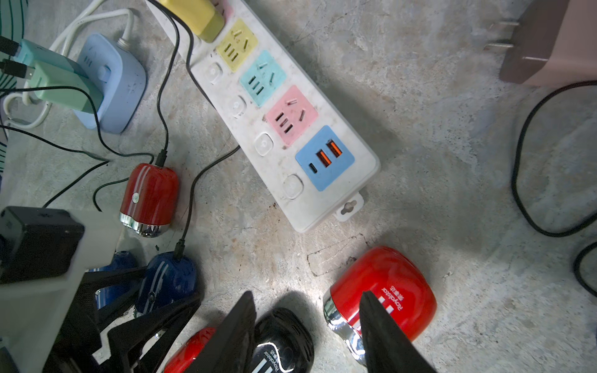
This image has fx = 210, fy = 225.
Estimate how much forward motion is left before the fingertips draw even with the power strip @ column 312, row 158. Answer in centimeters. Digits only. 8.6
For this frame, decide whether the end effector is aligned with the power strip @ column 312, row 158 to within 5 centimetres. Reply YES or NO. YES
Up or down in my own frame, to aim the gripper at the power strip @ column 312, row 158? up
